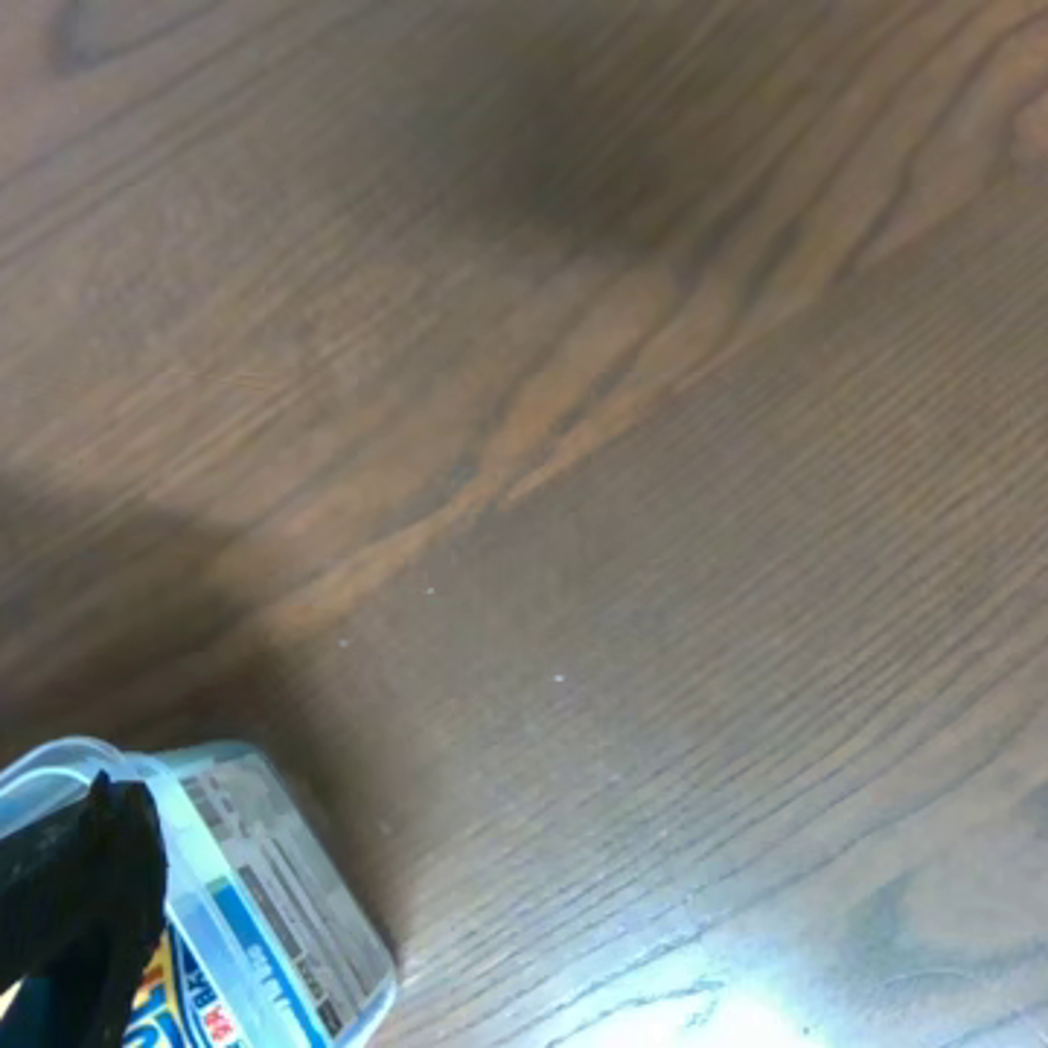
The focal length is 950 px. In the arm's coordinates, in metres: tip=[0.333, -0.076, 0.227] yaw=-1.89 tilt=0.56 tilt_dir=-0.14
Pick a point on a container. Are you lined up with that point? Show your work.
Container: pixel (272, 965)
Spot straight below the gripper: (708, 702)
Gap right in the image: about -0.124 m
Gap up in the image: about -0.072 m
Image right, in the arm's axes = (cos(yaw), sin(yaw)) = (cos(-1.89), sin(-1.89)) = (-0.314, -0.949)
Image up, in the arm's axes = (-sin(yaw), cos(yaw)) = (0.949, -0.314)
Move = gap right * image right + gap up * image up = -0.124 * (-0.314, -0.949) + (-0.072) * (0.949, -0.314) = (-0.029, 0.140) m
Target = tip + move = (0.333, -0.076) + (-0.029, 0.140) = (0.304, 0.064) m
Length of the move = sqrt((-0.029)^2 + 0.140^2) = 0.143 m
Lined up (within 0.02 m)? 0.143 >= 0.02, so no
